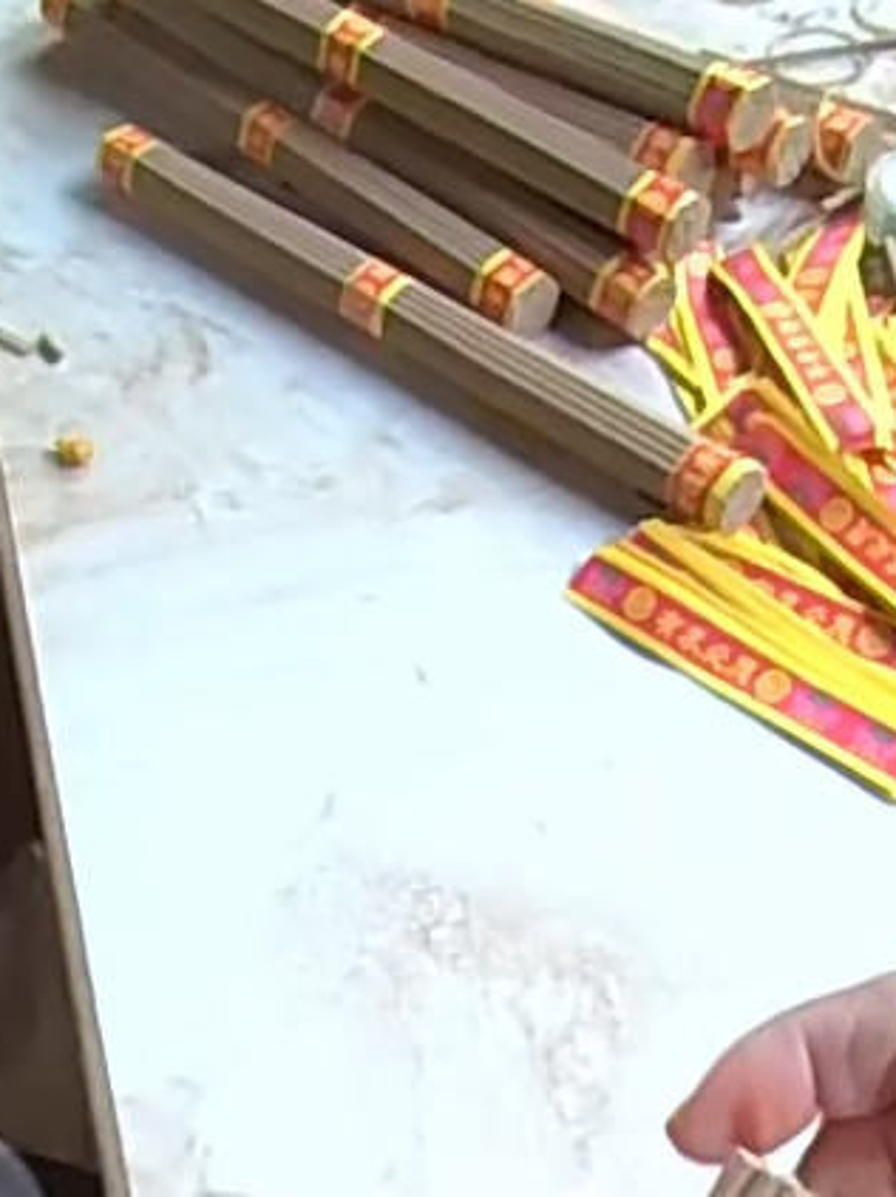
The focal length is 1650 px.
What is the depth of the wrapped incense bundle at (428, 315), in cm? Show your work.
Edge pixels: (98, 159), (757, 513)
True size ~ 27.3 cm
Apparent size = sqrt((757 - 98)**2 + (513 - 159)**2) = 748 px
Distance from the camera = focal length * true size / apparent size = 1650 * 27.3 / 748 = 60.2 cm
